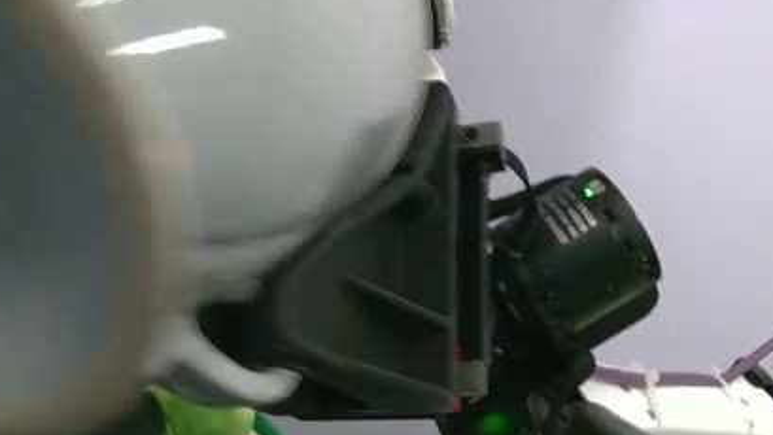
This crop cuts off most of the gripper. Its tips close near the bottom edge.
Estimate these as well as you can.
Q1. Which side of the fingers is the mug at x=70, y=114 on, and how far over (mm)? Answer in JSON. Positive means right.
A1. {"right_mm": -28}

